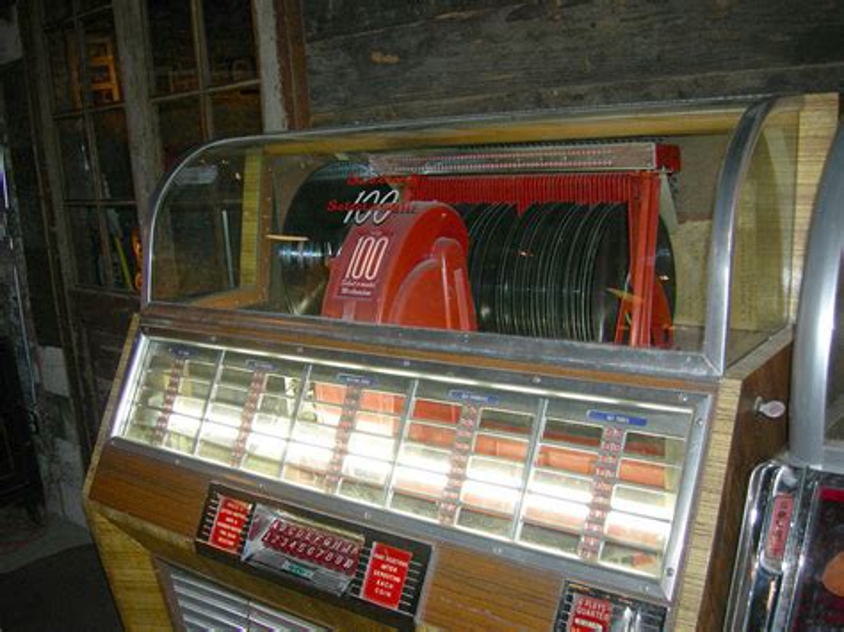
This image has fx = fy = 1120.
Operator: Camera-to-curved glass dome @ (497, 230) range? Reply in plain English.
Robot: It's 1.75m away.
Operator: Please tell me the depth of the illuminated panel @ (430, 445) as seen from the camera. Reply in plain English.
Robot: The camera is 1.40m from the illuminated panel @ (430, 445).
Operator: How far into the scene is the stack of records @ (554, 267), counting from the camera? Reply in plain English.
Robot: 1.64m, roughly.
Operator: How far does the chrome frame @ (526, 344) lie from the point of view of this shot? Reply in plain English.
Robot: Maybe 1.35m.
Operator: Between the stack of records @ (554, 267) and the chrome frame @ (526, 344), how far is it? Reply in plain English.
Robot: Just about 0.31m.
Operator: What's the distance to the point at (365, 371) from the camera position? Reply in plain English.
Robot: The depth is 1.48m.
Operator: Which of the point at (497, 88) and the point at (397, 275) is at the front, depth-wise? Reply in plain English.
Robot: The point at (397, 275), it seems.
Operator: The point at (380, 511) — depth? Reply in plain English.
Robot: It's roughly 1.39m from the lens.
